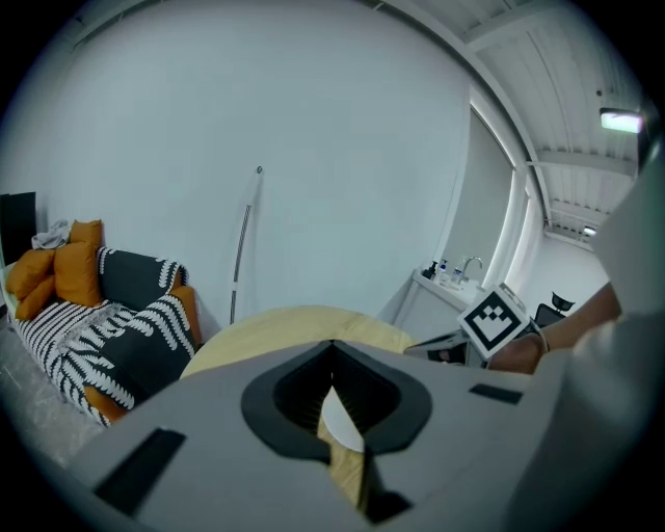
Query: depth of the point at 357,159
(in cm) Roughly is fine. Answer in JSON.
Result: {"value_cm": 66}
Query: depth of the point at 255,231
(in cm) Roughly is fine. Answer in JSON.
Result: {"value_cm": 66}
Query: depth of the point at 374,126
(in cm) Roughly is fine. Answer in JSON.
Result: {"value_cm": 62}
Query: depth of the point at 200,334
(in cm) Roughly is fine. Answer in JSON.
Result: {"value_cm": 72}
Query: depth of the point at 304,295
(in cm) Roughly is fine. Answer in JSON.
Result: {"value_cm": 83}
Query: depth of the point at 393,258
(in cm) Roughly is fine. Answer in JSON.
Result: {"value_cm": 90}
